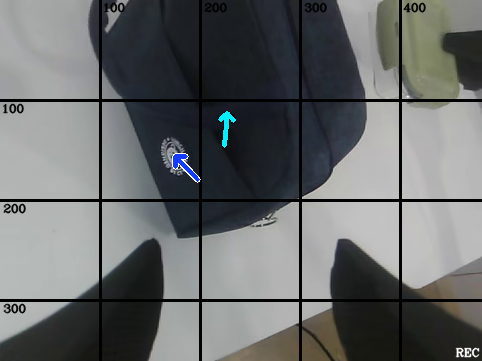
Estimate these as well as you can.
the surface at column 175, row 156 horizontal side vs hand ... Left.
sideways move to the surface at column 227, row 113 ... Left 1.0 centimeters.
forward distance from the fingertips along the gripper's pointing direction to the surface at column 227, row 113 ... 5.8 centimeters.
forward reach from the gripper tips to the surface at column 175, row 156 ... 10.4 centimeters.
